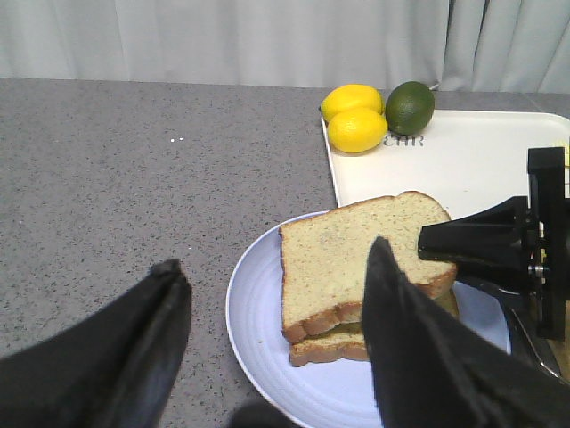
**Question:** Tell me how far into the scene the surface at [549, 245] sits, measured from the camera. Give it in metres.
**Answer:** The camera sees the surface at [549, 245] at a depth of 0.277m.

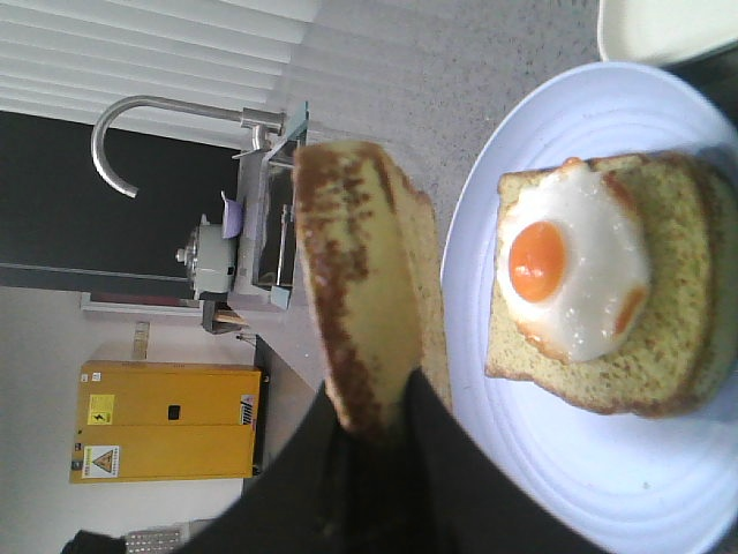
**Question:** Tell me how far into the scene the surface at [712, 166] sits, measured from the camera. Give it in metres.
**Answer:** The camera sees the surface at [712, 166] at a depth of 0.203m.

